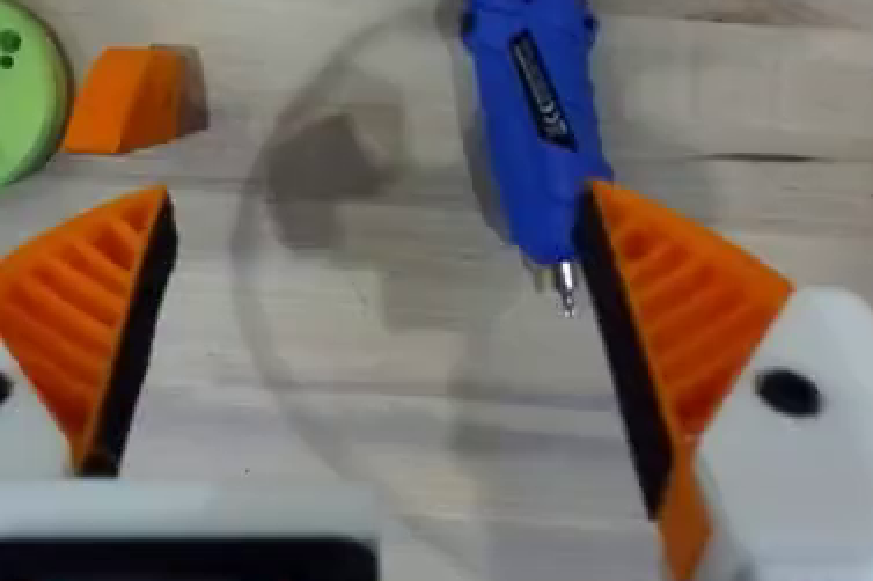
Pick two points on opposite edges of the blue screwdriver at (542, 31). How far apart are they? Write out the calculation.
Physical span ≈ 5.5 cm
Opposite edges: (464, 44), (595, 23)
Span in the image = √((595 - 464)² + (44 - 23)²) = 133 px
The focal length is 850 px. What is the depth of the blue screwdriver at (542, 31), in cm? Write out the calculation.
Distance from the camera = focal length · physical span / span in the image = 850 · 5.5 / 133 = 35.2 cm
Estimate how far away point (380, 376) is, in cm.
39.1
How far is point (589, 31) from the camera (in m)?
0.344
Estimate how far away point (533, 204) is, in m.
0.339
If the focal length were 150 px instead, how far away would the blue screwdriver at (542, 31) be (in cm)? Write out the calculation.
Distance from the camera = focal length · physical span / span in the image = 150 · 5.5 / 133 = 6.2 cm
